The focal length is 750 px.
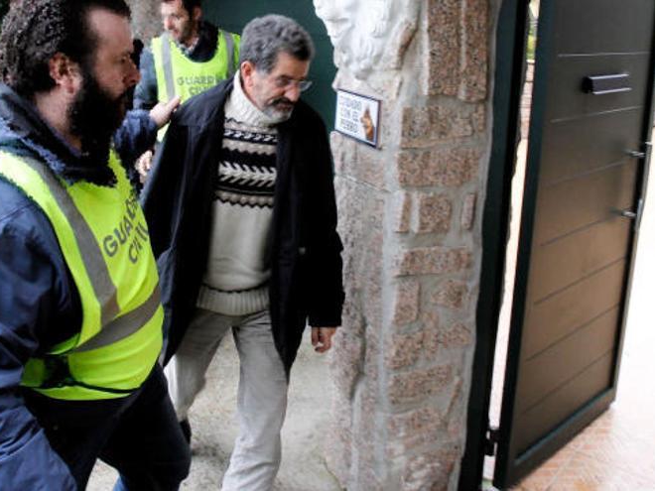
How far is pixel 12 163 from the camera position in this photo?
1.55 meters

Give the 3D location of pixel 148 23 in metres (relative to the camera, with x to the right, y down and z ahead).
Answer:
(-1.40, -1.73, 5.80)

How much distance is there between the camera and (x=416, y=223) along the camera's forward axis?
2554 mm

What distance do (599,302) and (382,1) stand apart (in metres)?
1.86

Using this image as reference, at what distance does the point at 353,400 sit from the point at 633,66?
6.01 feet

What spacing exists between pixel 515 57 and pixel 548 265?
35.8 inches

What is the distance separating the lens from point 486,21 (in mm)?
2467

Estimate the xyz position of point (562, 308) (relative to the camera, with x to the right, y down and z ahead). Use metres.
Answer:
(1.00, 0.27, 3.20)

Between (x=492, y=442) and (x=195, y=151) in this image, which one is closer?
(x=195, y=151)

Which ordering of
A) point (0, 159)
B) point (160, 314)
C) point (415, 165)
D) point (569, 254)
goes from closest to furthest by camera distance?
point (0, 159), point (160, 314), point (415, 165), point (569, 254)

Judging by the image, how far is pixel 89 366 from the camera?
181 cm

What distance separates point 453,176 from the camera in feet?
8.48

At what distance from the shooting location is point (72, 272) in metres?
1.58

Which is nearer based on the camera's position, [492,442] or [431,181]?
[431,181]

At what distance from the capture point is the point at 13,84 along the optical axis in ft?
5.24

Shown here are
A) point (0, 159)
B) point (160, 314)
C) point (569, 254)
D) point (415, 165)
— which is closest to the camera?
point (0, 159)

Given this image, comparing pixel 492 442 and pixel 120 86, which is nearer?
pixel 120 86

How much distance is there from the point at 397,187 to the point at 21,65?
1.30m

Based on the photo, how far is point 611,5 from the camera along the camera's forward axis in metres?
2.88

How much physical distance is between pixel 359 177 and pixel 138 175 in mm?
1093

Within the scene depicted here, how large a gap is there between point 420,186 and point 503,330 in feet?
7.97

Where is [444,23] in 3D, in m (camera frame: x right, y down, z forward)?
(0.37, -0.71, 2.38)

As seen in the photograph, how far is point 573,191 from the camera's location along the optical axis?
9.89 feet
